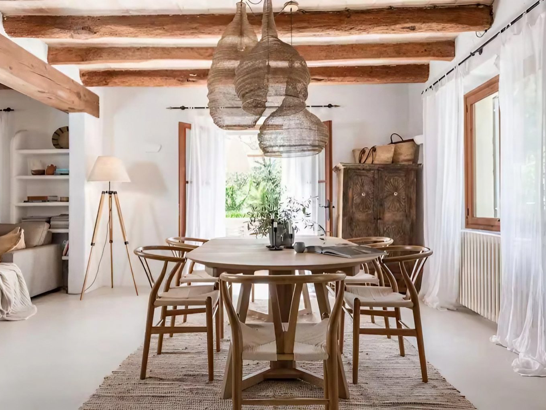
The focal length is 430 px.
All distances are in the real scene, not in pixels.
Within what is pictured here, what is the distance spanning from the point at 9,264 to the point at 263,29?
11.5 feet

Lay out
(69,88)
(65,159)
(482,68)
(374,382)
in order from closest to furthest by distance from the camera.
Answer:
1. (374,382)
2. (482,68)
3. (69,88)
4. (65,159)

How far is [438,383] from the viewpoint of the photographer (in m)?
2.49

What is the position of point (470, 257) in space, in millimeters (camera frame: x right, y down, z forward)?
(1820, 479, 3978)

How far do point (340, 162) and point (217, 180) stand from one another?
157 cm

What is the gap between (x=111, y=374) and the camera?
259 centimetres

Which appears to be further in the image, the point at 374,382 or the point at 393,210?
the point at 393,210

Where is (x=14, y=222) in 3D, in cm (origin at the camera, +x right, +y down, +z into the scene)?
(-330, 22, 538)

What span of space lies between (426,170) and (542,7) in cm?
212

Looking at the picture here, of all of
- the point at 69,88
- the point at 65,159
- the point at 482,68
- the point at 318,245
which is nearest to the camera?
the point at 318,245

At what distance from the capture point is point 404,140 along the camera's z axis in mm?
5497

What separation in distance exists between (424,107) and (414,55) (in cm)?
65

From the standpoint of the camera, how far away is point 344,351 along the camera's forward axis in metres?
3.05

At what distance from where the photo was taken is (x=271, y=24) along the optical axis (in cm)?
256

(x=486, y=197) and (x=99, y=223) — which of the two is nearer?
(x=486, y=197)

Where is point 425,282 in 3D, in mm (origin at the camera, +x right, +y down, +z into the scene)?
(1663, 846, 4699)

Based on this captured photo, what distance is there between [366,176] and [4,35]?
12.3ft

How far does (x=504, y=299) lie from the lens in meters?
3.16

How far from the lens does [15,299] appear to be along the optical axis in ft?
13.5

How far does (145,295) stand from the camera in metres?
5.02

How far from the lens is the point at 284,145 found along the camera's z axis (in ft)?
9.65

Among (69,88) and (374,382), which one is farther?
(69,88)

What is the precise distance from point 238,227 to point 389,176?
4.24 metres
